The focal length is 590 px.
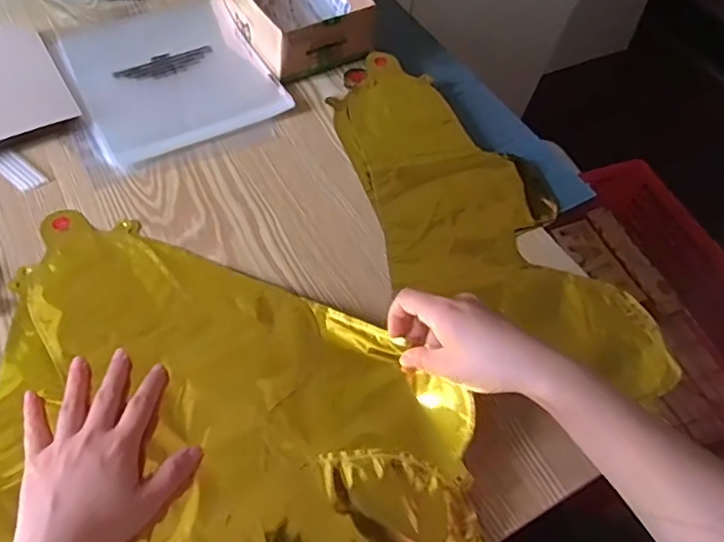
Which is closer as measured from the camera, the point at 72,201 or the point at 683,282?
the point at 72,201

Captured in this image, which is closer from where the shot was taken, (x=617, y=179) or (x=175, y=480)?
(x=175, y=480)

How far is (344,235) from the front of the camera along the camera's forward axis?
1.863 ft

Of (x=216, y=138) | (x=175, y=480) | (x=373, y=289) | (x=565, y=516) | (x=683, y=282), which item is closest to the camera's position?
(x=175, y=480)

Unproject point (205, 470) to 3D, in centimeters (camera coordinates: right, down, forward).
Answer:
(-11.6, 14.5, 43.3)

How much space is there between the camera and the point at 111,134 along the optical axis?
589mm

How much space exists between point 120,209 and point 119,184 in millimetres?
31

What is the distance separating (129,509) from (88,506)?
26mm

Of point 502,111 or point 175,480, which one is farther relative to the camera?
point 502,111

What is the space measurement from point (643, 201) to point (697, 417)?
0.364 metres

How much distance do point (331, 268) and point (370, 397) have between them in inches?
5.13

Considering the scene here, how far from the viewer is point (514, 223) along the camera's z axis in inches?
23.85

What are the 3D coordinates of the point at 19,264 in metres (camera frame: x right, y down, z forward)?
(-0.304, -0.005, 0.497)

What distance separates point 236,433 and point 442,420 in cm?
15.5

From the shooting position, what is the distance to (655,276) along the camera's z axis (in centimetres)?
111.0

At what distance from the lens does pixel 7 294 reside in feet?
1.581

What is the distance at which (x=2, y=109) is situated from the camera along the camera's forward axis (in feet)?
1.907

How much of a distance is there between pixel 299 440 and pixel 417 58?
51.2 centimetres

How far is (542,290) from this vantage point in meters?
0.557

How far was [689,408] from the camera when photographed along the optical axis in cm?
101.7

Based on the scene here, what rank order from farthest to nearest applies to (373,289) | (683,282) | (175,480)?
(683,282)
(373,289)
(175,480)

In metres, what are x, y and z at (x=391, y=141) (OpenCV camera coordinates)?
(0.030, -0.143, 0.647)

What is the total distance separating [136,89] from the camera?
62.7cm
